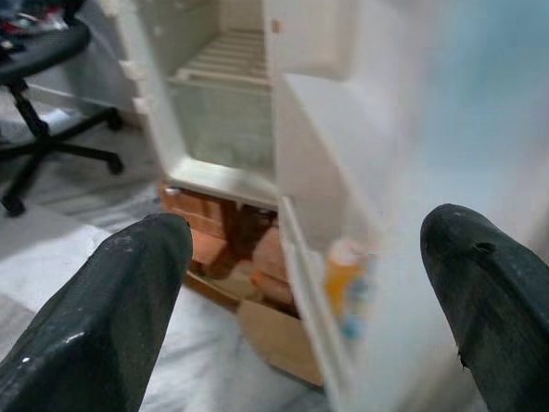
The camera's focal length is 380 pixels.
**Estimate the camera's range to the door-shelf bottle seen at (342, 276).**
The door-shelf bottle seen at (342, 276) sits about 487 mm away.

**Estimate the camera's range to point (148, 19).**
Point (148, 19) sits about 754 mm away.

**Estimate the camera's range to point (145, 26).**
Point (145, 26) sits about 749 mm away.

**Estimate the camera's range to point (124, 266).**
Point (124, 266) sits about 67 mm away.

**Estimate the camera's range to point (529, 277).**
Point (529, 277) sits about 64 mm away.

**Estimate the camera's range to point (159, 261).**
Point (159, 261) sits about 79 mm away.

